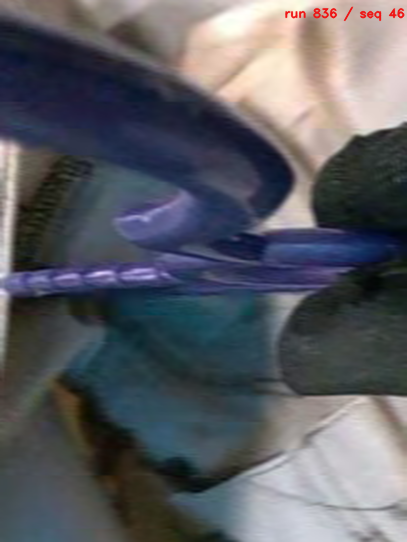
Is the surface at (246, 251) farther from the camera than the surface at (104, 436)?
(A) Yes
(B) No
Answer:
B
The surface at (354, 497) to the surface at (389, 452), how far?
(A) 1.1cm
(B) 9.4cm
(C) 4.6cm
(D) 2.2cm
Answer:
D
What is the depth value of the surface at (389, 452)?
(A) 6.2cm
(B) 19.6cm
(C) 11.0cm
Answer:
B
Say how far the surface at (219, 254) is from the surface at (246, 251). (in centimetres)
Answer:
0.3cm.
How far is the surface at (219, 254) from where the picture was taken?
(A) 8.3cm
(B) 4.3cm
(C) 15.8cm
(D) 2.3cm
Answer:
A
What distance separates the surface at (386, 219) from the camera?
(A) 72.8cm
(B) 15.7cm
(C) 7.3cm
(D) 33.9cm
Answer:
C
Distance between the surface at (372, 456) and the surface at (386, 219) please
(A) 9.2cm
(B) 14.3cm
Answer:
B
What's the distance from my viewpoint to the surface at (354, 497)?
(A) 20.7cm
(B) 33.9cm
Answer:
A
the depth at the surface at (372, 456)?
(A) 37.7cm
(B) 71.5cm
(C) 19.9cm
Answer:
C
